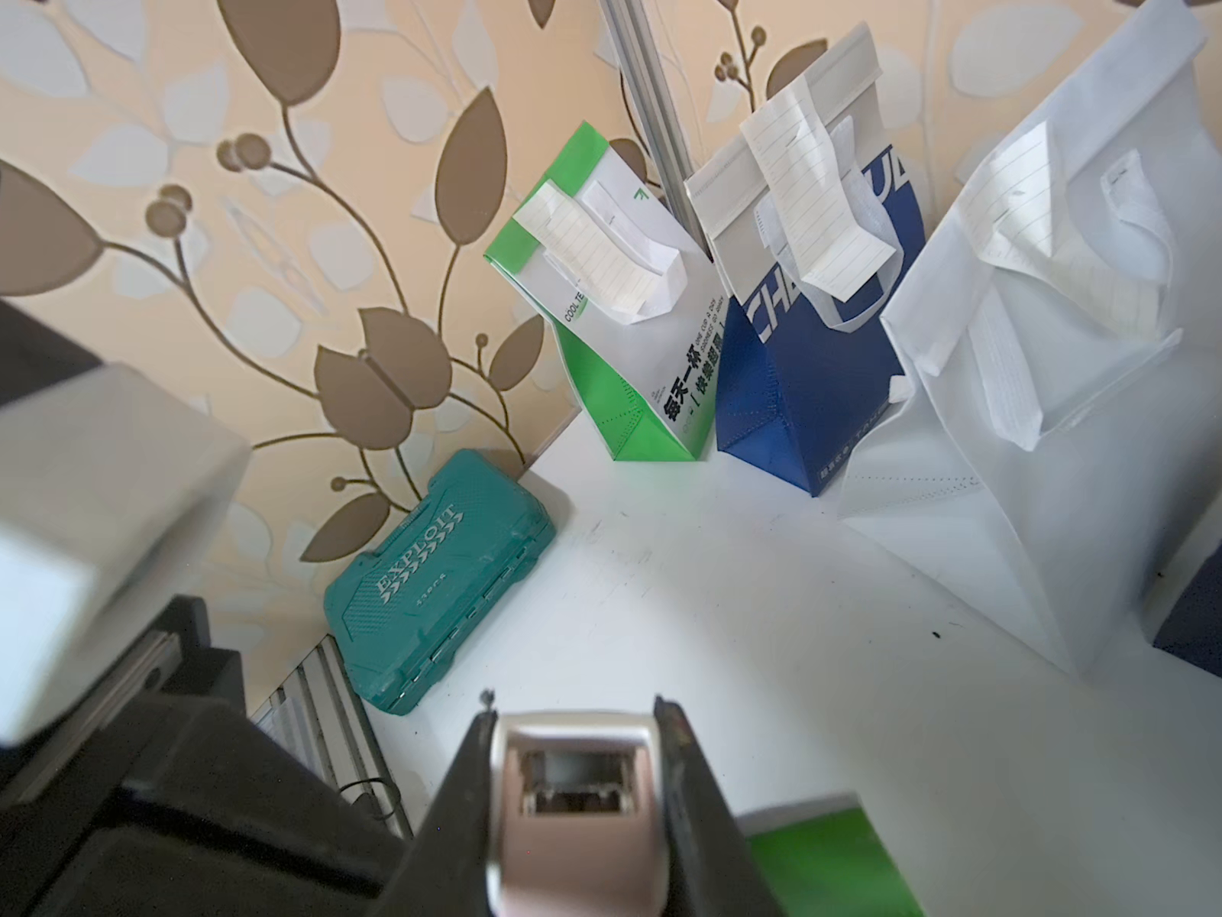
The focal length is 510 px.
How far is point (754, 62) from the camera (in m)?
0.550
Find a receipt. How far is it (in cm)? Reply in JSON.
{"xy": [838, 253], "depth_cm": 36.1}
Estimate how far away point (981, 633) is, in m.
0.335
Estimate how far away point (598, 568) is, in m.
0.508
